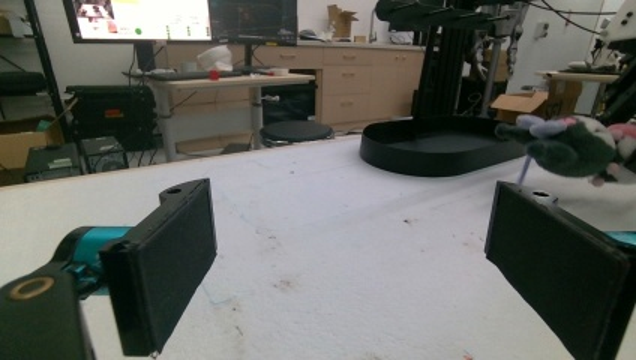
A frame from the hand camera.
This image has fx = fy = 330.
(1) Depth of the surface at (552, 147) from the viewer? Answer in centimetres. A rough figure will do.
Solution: 29cm
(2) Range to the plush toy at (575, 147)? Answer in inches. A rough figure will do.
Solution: 11in
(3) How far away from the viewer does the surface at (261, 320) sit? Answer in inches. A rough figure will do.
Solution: 7in
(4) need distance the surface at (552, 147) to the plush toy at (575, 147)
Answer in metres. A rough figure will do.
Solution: 0.02m
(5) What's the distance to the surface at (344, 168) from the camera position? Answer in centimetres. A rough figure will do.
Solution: 40cm
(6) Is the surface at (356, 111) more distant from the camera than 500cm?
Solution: no
